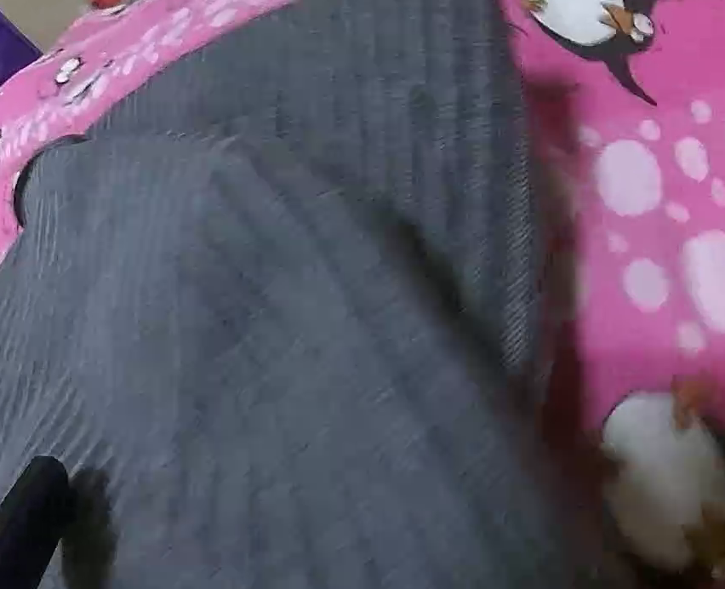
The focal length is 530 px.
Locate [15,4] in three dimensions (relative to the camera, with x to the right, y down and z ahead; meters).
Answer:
(-1.115, -1.043, 1.310)

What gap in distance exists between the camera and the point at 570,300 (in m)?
0.109

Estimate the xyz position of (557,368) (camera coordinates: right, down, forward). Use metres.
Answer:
(0.042, 0.015, 0.106)

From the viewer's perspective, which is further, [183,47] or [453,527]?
[183,47]

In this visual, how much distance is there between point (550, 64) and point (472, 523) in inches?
4.92

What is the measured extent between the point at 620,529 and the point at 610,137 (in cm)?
9.0

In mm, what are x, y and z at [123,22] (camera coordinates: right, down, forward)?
(-188, -236, 368)

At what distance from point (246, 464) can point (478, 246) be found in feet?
0.196

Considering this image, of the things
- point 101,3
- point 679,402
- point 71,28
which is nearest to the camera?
point 679,402

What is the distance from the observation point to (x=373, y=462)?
8.0 cm

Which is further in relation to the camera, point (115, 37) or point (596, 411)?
point (115, 37)

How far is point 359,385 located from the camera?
3.44 inches

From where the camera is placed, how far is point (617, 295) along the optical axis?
0.104m

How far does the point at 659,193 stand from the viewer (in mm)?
107

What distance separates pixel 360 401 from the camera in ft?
0.283

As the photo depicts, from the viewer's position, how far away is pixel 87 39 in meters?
0.432

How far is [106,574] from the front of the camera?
0.091m

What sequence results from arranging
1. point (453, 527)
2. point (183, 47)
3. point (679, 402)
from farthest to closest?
point (183, 47) → point (679, 402) → point (453, 527)

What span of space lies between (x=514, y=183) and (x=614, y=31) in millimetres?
73

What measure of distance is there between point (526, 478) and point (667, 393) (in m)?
0.045

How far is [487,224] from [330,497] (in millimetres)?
58

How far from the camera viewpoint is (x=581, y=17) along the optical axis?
133 mm

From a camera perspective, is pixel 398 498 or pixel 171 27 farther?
pixel 171 27
